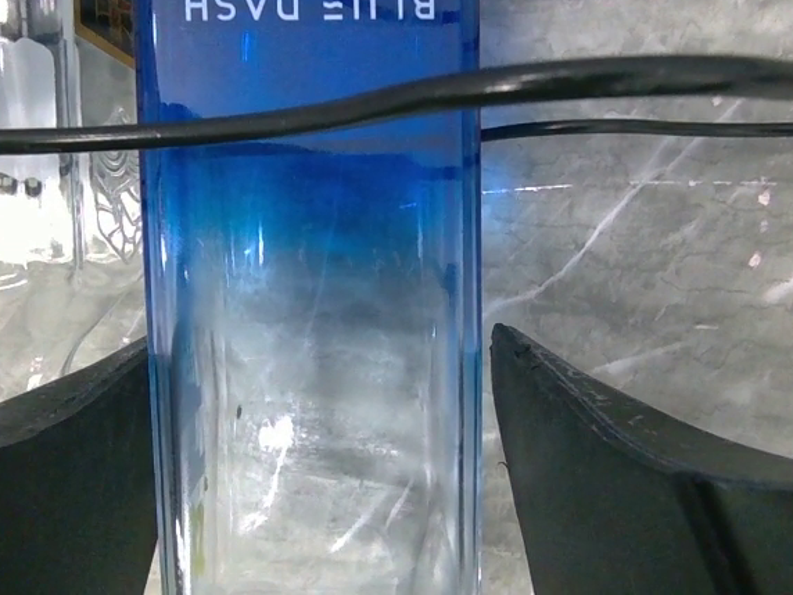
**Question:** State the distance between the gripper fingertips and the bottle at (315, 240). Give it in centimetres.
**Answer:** Approximately 5.2 centimetres.

